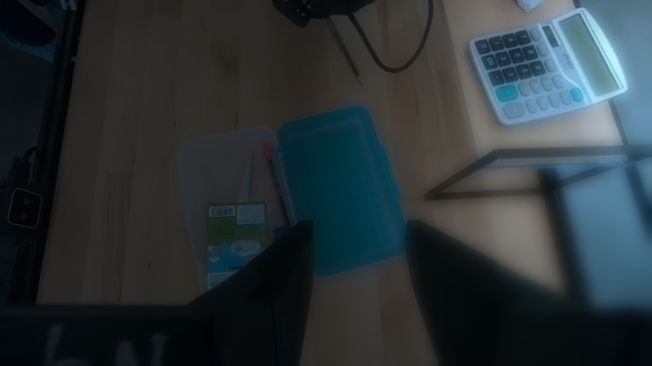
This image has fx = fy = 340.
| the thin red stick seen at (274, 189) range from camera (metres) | 0.474 |
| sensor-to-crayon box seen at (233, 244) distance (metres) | 0.407 |
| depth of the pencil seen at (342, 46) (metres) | 0.564 |
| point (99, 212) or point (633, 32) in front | point (99, 212) |
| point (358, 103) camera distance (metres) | 0.539 |
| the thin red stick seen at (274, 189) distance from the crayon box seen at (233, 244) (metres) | 0.103 |
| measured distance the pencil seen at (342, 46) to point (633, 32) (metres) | 2.132 |
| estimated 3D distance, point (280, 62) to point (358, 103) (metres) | 0.143 |
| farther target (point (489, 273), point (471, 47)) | point (471, 47) |
